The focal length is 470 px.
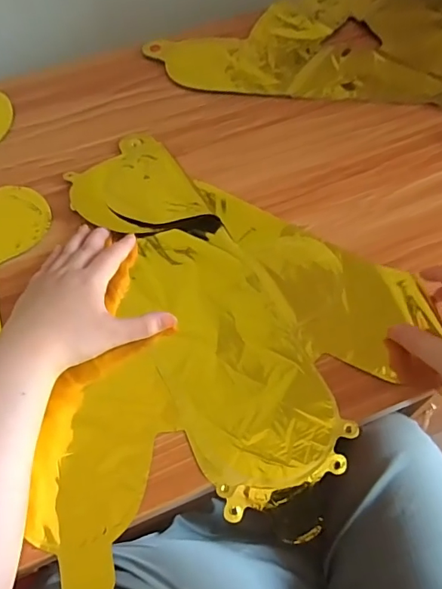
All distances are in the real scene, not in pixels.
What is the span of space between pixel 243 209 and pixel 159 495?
29.2 centimetres

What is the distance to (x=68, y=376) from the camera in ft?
1.300

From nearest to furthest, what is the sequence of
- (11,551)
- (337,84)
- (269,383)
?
(11,551), (269,383), (337,84)

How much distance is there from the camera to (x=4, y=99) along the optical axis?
58.9 centimetres

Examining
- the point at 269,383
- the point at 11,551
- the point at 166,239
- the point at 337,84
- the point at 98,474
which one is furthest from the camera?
the point at 337,84

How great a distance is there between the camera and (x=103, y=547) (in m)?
0.312

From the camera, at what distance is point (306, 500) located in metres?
0.562

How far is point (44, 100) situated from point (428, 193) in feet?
1.469

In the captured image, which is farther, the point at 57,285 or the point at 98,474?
the point at 57,285

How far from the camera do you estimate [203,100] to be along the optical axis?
1.955 feet

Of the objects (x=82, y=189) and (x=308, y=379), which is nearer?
(x=308, y=379)

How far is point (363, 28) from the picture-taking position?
659 millimetres

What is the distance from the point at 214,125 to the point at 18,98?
0.237 metres

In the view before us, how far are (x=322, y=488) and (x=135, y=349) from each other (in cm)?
32.0

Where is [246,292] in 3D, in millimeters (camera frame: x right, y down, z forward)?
(24, 1, 438)

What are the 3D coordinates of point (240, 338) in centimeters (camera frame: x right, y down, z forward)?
(1.7, 4.0, 40.8)

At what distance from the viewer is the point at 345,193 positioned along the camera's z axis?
50.6 centimetres

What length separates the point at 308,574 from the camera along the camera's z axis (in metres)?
0.514

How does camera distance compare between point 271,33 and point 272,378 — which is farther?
point 271,33

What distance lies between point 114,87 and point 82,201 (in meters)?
0.192

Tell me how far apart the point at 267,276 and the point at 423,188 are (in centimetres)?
19.0

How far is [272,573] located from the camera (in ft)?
1.614

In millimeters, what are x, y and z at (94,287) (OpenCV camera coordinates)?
(-109, -4, 404)
